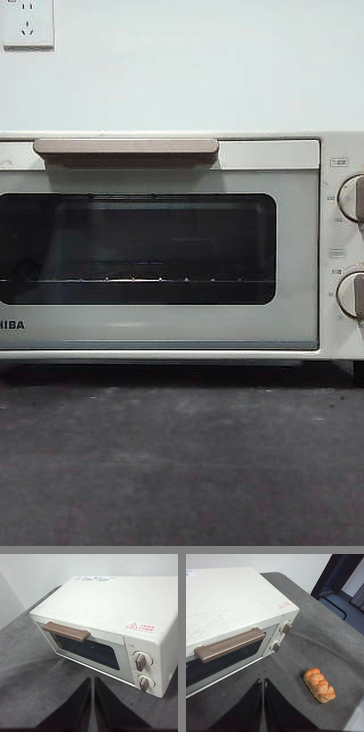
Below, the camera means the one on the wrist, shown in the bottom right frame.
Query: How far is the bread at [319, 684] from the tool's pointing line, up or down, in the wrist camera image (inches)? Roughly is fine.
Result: 9 inches down
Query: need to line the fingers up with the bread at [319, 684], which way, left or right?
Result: Right
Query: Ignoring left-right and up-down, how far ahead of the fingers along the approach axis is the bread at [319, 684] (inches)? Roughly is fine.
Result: 13 inches
